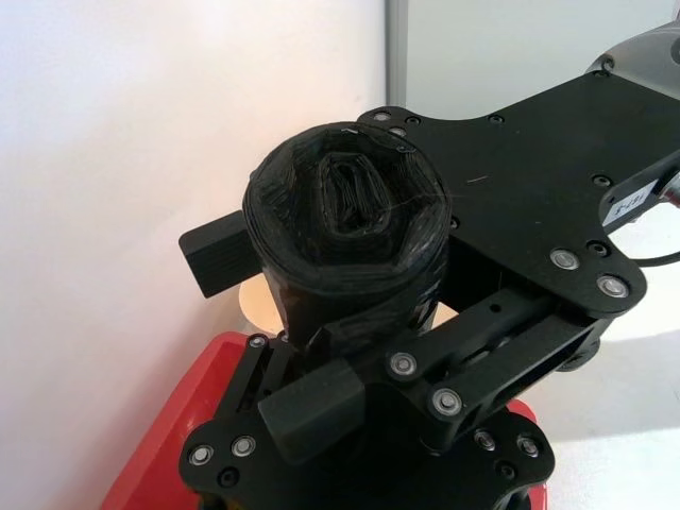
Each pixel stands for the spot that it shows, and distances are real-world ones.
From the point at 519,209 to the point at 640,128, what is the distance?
0.047m

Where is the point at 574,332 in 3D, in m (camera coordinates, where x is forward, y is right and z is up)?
(0.074, 0.042, -0.013)

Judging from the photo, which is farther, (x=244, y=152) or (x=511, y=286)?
(x=244, y=152)

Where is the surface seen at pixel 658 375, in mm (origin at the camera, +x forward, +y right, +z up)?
(381, 294, -110)

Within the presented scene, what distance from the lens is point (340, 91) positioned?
650 mm

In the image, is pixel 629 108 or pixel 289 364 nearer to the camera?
pixel 629 108

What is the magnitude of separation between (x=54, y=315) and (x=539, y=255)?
25.4 centimetres

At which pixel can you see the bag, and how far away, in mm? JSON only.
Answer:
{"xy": [345, 213], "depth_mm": 99}

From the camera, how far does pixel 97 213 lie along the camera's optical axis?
0.250 metres

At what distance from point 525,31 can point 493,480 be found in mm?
911

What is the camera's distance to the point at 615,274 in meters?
0.076

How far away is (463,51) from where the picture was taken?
0.854m

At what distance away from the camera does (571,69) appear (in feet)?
2.713

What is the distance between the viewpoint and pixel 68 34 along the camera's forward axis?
21.8 cm

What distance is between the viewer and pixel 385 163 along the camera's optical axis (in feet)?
0.342

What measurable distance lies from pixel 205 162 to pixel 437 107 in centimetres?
74.8

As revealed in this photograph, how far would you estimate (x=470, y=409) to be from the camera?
76 millimetres

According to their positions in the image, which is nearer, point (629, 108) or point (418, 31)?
point (629, 108)
